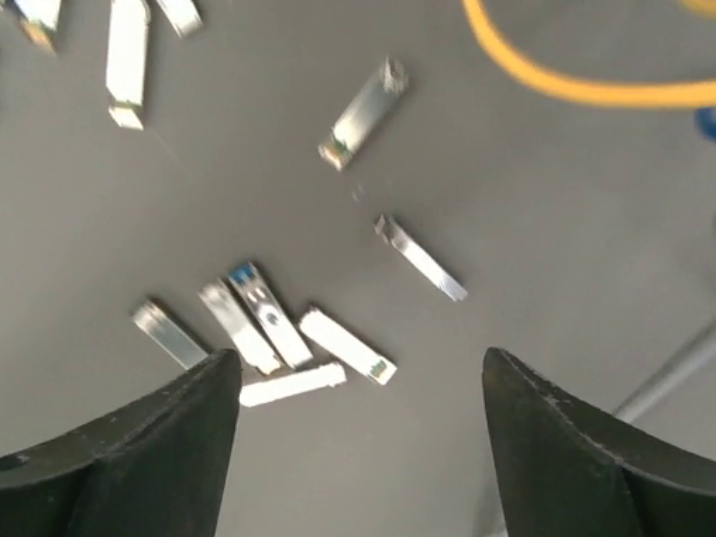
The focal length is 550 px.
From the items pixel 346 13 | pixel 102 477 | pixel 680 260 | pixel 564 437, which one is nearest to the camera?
pixel 102 477

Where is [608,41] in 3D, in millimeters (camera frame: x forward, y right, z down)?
(276, 126, -114)

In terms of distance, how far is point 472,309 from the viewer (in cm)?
29.8

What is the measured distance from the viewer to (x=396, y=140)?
0.281 meters

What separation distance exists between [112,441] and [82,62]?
24.0 cm

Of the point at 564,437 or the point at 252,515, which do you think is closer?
the point at 564,437

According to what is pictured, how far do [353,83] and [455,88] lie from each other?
0.051 m

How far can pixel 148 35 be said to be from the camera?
0.871ft

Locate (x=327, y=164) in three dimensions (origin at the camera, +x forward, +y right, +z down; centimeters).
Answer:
(28.1, -1.5, -5.2)

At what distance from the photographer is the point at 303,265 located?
0.289 meters

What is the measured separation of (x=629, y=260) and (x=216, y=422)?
0.255 meters

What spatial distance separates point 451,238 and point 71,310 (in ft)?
0.658

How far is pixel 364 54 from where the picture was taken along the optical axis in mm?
272

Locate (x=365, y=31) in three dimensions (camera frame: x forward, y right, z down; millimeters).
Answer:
(271, 4, -115)

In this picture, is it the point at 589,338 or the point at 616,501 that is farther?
the point at 589,338

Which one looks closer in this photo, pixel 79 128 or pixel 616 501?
pixel 616 501

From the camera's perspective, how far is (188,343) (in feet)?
0.941

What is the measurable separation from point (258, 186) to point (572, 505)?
225mm

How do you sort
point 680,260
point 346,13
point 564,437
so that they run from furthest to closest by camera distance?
point 680,260
point 346,13
point 564,437

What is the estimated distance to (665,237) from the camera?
0.295 metres

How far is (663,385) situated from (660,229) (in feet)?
0.299

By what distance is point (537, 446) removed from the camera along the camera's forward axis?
10.5 centimetres

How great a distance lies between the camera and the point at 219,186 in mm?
280
